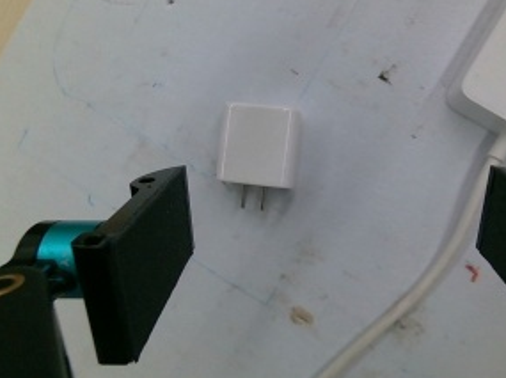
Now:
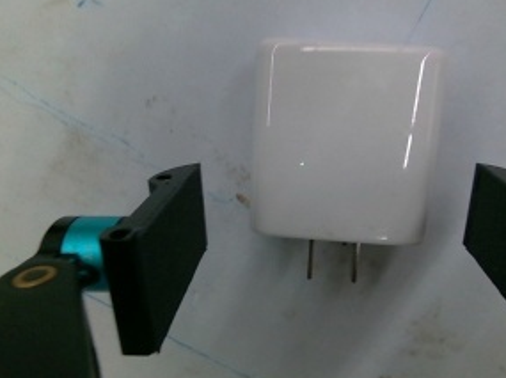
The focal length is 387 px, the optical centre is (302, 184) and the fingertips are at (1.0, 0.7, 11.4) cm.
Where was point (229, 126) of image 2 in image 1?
[214, 141]
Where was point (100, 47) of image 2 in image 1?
[160, 104]
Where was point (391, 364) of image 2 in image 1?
[287, 267]
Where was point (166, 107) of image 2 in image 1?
[186, 131]
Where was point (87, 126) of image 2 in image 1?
[149, 139]
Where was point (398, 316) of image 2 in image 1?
[291, 239]
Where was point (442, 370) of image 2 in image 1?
[314, 271]
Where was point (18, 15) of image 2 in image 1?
[126, 89]
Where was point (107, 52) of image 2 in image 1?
[162, 106]
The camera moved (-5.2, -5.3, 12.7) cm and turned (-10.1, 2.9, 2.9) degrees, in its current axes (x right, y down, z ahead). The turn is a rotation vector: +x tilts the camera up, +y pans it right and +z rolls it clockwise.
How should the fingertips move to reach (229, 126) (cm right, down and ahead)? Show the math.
In image 1: (214, 141)
Lens distortion: small
With the camera's turn undone = (214, 141) rotated by (10.1, -2.9, -2.9) degrees = (186, 74)
Parallax in y = 74 − 126 = -52 px
Pixels from centre = 74 − 184 = -110 px
Depth = (focal length × move down − pixels from centre × move ahead) ÷ parallax = (387 × (-5.3) − (-110) × 12.7) ÷ (-52) = (-2051.1 − (-1397)) ÷ (-52) = -654.1 ÷ (-52) = 12.6 cm
Right of the camera = (x − centre x) × depth ÷ focal length = (229 − 302) × 12.6 ÷ 387 = -2.4 cm
Down from the camera = (y − centre y) × depth ÷ focal length = (126 − 184) × 12.6 ÷ 387 = -1.9 cm
Offset = (right, down, depth) − fingertips = (-2.4, -1.9, 12.6) − (1.0, 0.7, 11.4) = (-3.4, -2.6, 1.2) cm
Would closing now pinch that exact spot? no
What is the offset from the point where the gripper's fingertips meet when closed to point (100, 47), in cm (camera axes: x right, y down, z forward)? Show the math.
In image 1: (160, 104)
Lens distortion: small
With the camera's turn undone = (160, 104) rotated by (10.1, -2.9, -2.9) degrees = (123, 35)
Parallax in x = 123 − 100 = 23 px
Pixels from centre = 123 − 302 = -179 px
Depth = (focal length × move right − pixels from centre × move ahead) ÷ parallax = (387 × (-5.2) − (-179) × 12.7) ÷ 23 = (-2012.4 − (-2273.3)) ÷ 23 = 260.9 ÷ 23 = 11.3 cm
Right of the camera = (x − centre x) × depth ÷ focal length = (100 − 302) × 11.3 ÷ 387 = -5.9 cm
Down from the camera = (y − centre y) × depth ÷ focal length = (47 − 184) × 11.3 ÷ 387 = -4.0 cm
Offset = (right, down, depth) − fingertips = (-5.9, -4.0, 11.3) − (1.0, 0.7, 11.4) = (-6.9, -4.7, -0.1) cm
Would closing now pinch that exact spot? no
